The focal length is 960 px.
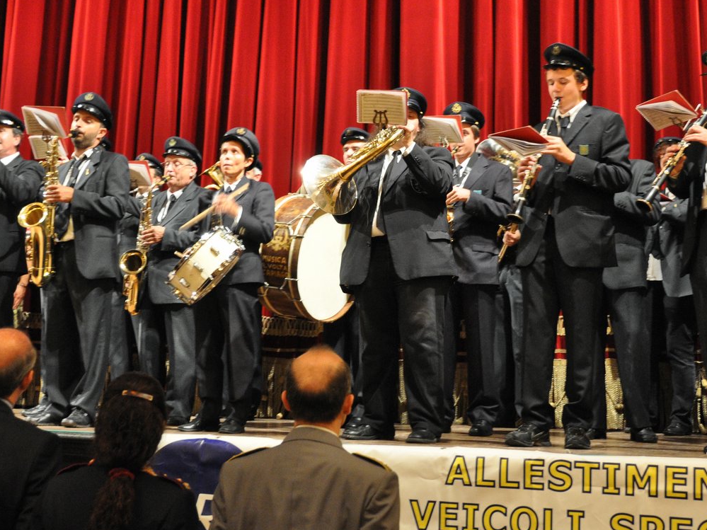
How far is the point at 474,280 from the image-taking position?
6170 millimetres

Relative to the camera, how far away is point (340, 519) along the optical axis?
2737 millimetres

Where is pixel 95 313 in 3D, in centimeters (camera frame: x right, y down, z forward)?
(-159, 29, 594)

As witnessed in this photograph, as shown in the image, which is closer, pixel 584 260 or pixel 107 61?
pixel 584 260

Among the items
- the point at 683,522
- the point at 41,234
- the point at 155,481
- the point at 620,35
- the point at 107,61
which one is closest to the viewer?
the point at 155,481

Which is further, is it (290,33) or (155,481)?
(290,33)

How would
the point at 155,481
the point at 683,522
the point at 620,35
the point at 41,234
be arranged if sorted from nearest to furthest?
the point at 155,481 → the point at 683,522 → the point at 41,234 → the point at 620,35

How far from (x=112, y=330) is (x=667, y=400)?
3882mm

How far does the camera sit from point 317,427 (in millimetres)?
2903

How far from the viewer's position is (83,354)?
6.00 metres

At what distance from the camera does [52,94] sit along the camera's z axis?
980 centimetres

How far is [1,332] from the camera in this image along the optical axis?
345cm

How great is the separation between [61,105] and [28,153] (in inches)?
24.6

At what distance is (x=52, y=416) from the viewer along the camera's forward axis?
593 centimetres

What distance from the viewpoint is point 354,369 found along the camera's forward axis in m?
6.78

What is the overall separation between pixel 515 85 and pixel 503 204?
203cm

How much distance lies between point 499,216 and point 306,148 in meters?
2.91

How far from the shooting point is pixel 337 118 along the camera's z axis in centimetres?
847

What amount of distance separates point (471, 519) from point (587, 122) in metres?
2.07

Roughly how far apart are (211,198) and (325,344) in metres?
1.29

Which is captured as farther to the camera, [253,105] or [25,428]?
[253,105]

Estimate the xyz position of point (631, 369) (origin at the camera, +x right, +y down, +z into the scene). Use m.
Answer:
(1.72, 0.64, 5.94)

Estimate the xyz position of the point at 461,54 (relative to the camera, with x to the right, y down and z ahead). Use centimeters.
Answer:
(94, -184, 829)
